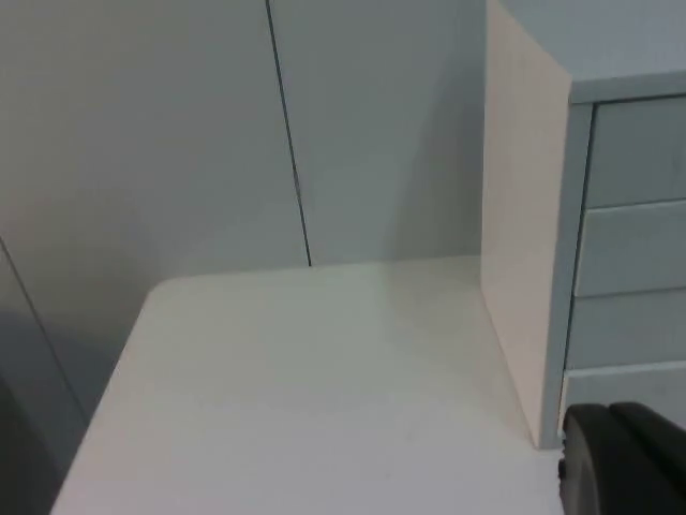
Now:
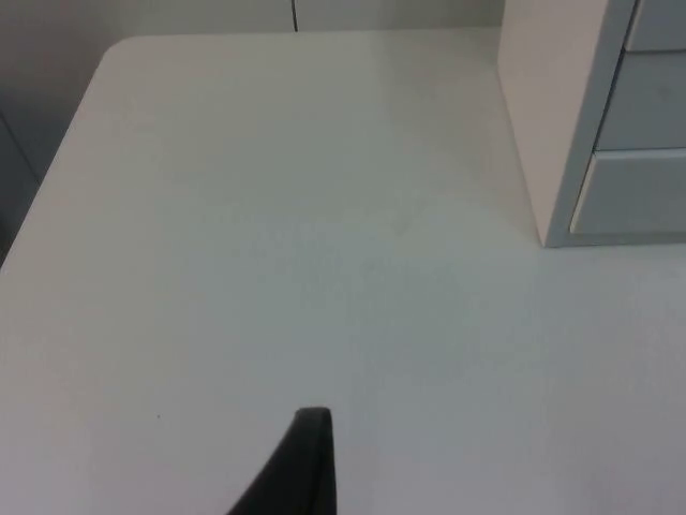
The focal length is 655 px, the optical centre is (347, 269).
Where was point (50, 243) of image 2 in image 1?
[105, 469]
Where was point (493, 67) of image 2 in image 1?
[478, 288]
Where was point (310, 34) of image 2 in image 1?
[321, 268]
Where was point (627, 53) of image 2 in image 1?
[576, 298]
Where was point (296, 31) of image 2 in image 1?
[310, 266]
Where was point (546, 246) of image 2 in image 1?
[539, 447]
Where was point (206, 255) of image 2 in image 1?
[241, 473]
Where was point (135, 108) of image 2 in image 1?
[176, 341]
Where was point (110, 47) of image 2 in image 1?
[153, 288]
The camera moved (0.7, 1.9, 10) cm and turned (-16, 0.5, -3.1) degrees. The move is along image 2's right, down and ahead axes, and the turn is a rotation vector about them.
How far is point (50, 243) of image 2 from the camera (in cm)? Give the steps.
Same point in image 1: (105, 469)
Lens distortion: small
With the camera's turn undone = (105, 469) rotated by (16, -0.5, 3.1) degrees = (103, 268)
Disparity in x = 103 - 50 = 53 px
Pixels from centre = 103 - 347 = -244 px
Depth = (focal length * move right - pixels from centre * move ahead) / disparity = (655 * 0.7 - (-244) * 10) / 53 = (458.5 - (-2440)) / 53 = 2898.5 / 53 = 54.7 cm
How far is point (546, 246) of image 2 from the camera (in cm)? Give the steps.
Same point in image 1: (539, 447)
Lens distortion: small
With the camera's turn undone = (539, 447) rotated by (16, -0.5, 3.1) degrees = (521, 269)
Disparity in x = 521 - 546 = -25 px
Pixels from centre = 521 - 347 = 174 px
Depth = (focal length * move right - pixels from centre * move ahead) / disparity = (655 * 0.7 - 174 * 10) / (-25) = (458.5 - 1740) / (-25) = -1281.5 / (-25) = 51.3 cm
